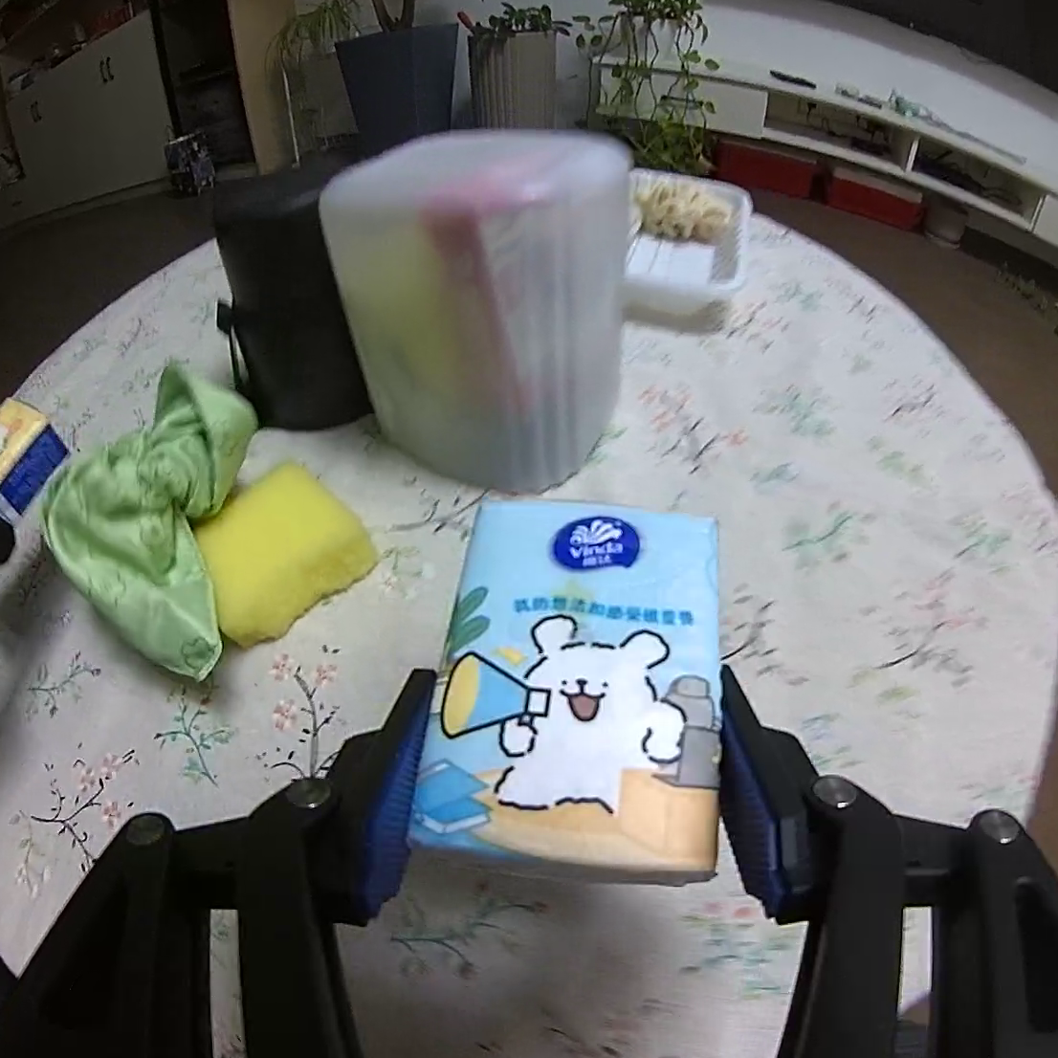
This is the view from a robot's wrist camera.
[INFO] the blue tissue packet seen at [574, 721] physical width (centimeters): 4.9
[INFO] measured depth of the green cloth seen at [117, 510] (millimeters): 148
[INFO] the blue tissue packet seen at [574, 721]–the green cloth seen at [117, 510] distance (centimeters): 16.1
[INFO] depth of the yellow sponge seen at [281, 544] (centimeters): 19.1
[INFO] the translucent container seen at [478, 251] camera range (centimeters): 16.2
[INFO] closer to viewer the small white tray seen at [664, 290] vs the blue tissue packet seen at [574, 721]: blue tissue packet
